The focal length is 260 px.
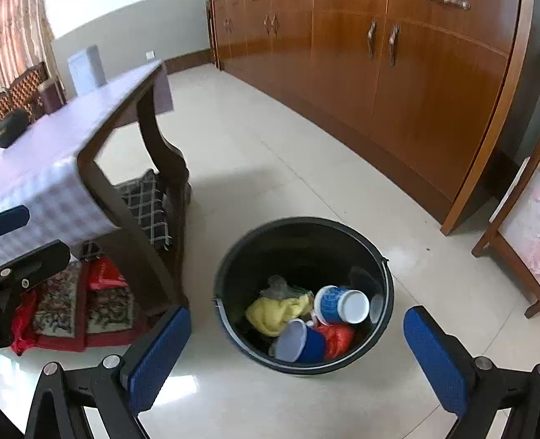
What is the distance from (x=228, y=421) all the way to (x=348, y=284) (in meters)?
0.369

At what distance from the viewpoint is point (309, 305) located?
16.77 inches

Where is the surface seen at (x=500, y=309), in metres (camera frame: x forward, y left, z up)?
(0.447, -0.627, -0.240)

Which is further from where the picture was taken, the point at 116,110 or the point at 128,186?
the point at 128,186

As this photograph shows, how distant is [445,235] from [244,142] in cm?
85.2

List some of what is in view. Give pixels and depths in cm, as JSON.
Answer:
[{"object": "black bucket", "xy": [228, 263], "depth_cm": 35.6}, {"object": "yellow cloth", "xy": [269, 313], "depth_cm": 40.1}]

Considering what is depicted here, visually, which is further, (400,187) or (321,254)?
(400,187)

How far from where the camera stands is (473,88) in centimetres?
39.0

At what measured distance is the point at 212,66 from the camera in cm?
225.4

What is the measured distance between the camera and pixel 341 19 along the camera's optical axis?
2.133 feet

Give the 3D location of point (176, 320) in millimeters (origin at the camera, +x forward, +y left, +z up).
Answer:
(94, 40, -40)

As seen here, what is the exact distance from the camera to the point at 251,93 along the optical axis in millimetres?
1499

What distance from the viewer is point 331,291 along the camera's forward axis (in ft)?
1.321

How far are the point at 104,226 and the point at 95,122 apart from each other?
0.135 m

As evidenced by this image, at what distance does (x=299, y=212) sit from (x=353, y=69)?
533 millimetres

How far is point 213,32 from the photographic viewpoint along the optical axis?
1854 millimetres

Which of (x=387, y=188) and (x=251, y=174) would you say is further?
(x=251, y=174)

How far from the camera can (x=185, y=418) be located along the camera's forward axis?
38.4 centimetres
